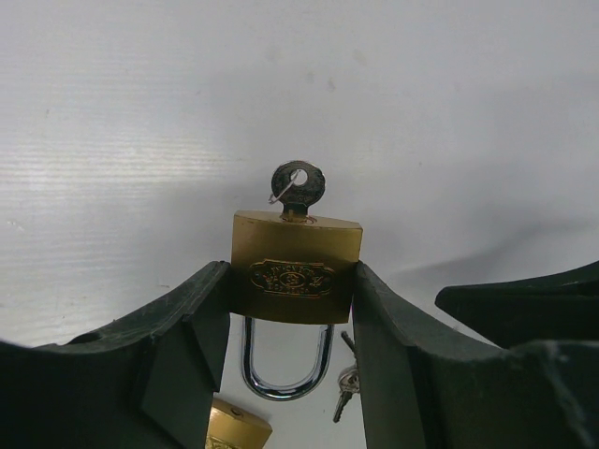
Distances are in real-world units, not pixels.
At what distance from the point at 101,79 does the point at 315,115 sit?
137mm

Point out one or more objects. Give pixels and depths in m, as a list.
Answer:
- brass padlock (295, 267): 0.132 m
- key (297, 183): 0.134 m

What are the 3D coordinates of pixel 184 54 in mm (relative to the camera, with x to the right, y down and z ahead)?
(-75, -110, 230)

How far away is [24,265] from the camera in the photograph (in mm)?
214

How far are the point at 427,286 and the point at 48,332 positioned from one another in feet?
0.894

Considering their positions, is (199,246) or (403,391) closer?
(403,391)

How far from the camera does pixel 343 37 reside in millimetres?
262

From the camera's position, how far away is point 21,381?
0.040 meters

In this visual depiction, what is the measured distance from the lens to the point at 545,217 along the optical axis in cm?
33.8

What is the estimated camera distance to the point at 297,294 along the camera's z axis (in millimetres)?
133

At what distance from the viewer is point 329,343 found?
0.498 feet

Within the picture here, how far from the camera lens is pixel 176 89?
231 millimetres

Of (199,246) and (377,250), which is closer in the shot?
(199,246)

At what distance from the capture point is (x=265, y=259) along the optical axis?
0.131m

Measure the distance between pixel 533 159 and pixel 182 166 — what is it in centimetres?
30.1

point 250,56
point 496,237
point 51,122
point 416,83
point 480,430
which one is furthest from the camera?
point 496,237

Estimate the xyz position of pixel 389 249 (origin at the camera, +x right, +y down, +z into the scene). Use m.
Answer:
(0.068, 0.017, 0.290)

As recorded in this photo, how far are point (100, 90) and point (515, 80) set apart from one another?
0.323 m
